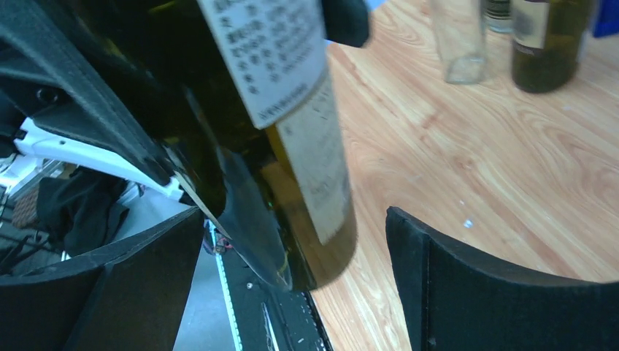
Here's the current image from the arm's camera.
Q: What distance is the spot at <77, 276> from the camera at? Reply in plain English.
A: Its depth is about 70 mm.
Q: What is the depth separation between the spot at <156, 264> and the spot at <348, 329>, the farther of the two? Reply in plain English.
A: Just about 292 mm.
Q: Tell me: the spot at <560, 33> or the spot at <163, 247>, which is nearer the camera? Reply in plain English.
A: The spot at <163, 247> is the nearer one.
Q: Who is nearer to the camera, the spot at <492, 248> or the spot at <220, 157>? Reply in plain English.
A: The spot at <220, 157> is closest.
